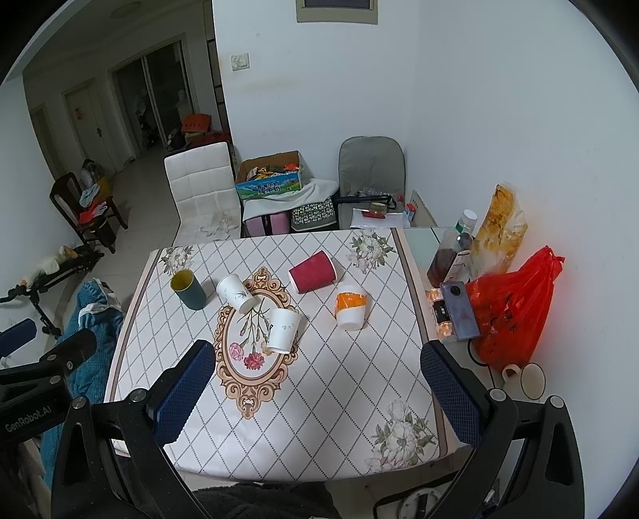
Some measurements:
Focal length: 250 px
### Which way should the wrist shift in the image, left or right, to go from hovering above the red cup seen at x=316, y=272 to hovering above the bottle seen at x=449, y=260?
Right

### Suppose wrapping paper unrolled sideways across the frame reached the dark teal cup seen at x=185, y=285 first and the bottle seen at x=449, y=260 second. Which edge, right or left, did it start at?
Left

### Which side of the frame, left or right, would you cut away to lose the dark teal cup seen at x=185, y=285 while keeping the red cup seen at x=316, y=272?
Left

